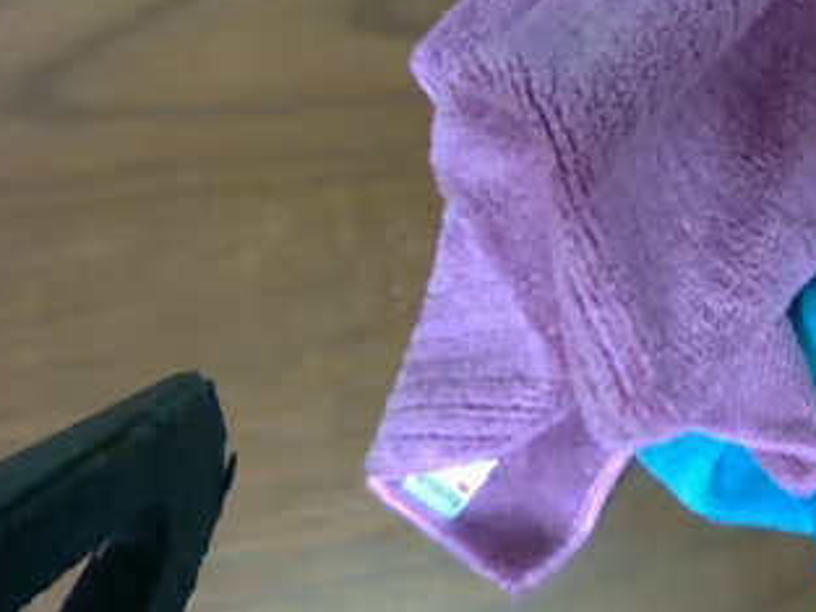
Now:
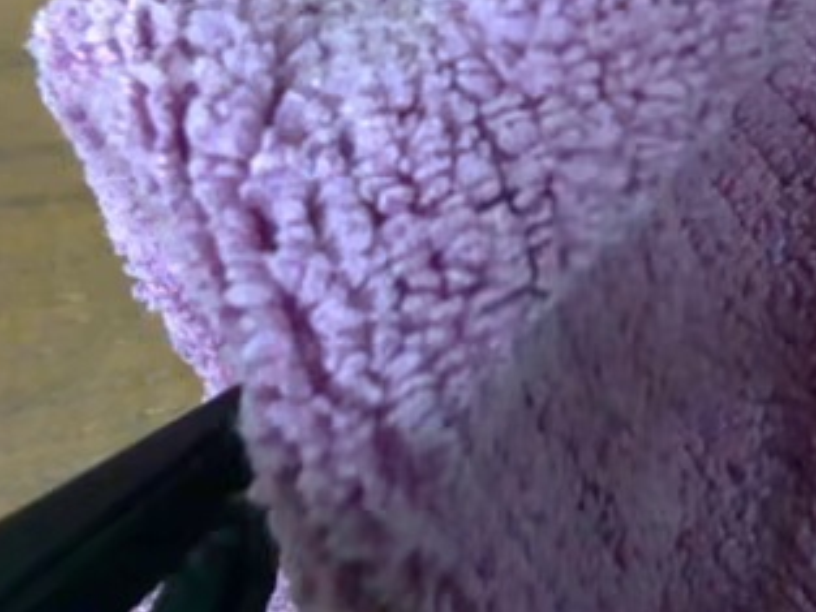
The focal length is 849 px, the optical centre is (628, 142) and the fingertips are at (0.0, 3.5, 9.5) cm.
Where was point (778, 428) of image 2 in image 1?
[713, 229]
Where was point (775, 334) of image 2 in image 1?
[714, 194]
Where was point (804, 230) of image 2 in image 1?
[725, 152]
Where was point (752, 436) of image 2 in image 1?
[702, 232]
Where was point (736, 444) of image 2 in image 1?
[695, 234]
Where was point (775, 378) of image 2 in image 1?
[713, 210]
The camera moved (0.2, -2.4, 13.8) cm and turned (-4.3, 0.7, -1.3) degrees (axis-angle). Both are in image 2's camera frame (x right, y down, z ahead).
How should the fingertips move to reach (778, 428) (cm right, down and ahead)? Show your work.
Match in image 1: (713, 229)
Lens distortion: small
Without the rotation = (713, 229) rotated by (4.3, -0.7, 1.3) degrees = (701, 167)
Parallax in y = 167 - 428 = -261 px
Pixels from centre = 167 - 142 = 25 px
Depth = (focal length * move down - pixels from centre * move ahead) / parallax = (849 * (-2.4) - 25 * 13.8) / (-261) = (-2037.6 - 345) / (-261) = -2382.6 / (-261) = 9.1 cm
Right of the camera = (x - centre x) * depth / focal length = (778 - 628) * 9.1 / 849 = 1.6 cm
Down from the camera = (y - centre y) * depth / focal length = (428 - 142) * 9.1 / 849 = 3.1 cm
From the fingertips = (right, down, depth) - fingertips = (1.6, 3.1, 9.1) - (0.0, 3.5, 9.5) = (1.6, -0.4, -0.4) cm
Between the fingers? yes
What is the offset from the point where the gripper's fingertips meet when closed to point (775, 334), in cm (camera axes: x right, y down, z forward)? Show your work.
Match in image 1: (714, 194)
Lens distortion: small
Without the rotation = (714, 194) rotated by (4.3, -0.7, 1.3) degrees = (703, 132)
Parallax in y = 132 - 334 = -202 px
Pixels from centre = 132 - 142 = -10 px
Depth = (focal length * move down - pixels from centre * move ahead) / parallax = (849 * (-2.4) - (-10) * 13.8) / (-202) = (-2037.6 - (-138)) / (-202) = -1899.6 / (-202) = 9.4 cm
Right of the camera = (x - centre x) * depth / focal length = (775 - 628) * 9.4 / 849 = 1.6 cm
Down from the camera = (y - centre y) * depth / focal length = (334 - 142) * 9.4 / 849 = 2.1 cm
From the fingertips = (right, down, depth) - fingertips = (1.6, 2.1, 9.4) - (0.0, 3.5, 9.5) = (1.6, -1.4, -0.1) cm
Between the fingers? maybe
